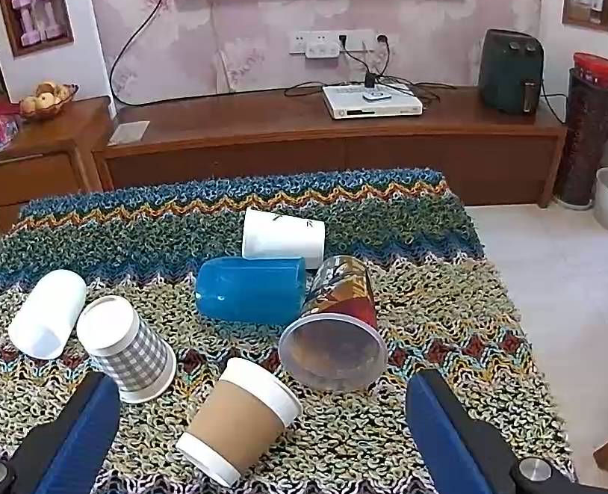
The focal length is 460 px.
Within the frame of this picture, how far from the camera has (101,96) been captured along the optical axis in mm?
1692

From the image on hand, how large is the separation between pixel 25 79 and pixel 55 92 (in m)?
0.268

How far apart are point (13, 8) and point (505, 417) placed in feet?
6.821

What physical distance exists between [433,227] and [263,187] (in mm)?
255

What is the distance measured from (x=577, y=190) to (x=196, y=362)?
188.5cm

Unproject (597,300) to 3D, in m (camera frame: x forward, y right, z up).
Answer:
(1.394, 1.049, -0.184)

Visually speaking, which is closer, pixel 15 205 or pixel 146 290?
pixel 146 290

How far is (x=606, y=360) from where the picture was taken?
3.943ft

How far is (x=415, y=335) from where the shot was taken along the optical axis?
0.455 m

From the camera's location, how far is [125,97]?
1837 mm

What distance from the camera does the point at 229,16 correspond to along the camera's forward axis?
1663 millimetres

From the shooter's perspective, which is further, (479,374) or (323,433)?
(479,374)

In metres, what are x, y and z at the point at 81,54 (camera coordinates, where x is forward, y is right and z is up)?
(1.589, -0.886, 0.790)

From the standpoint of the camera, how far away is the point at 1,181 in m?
1.429

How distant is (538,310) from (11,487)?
61.56 inches

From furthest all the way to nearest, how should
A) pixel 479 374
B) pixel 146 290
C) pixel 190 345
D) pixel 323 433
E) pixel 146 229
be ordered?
pixel 146 229 → pixel 146 290 → pixel 190 345 → pixel 479 374 → pixel 323 433

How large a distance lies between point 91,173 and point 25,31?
2.475 ft

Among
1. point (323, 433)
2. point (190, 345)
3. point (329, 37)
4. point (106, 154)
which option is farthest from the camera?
point (329, 37)

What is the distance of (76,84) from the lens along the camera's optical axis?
165.8 centimetres

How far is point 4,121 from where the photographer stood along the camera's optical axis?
1.371 meters

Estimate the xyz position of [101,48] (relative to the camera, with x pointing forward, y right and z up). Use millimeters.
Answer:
(1681, -840, 849)

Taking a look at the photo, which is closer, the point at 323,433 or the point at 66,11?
the point at 323,433

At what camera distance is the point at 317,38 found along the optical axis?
1.749 metres
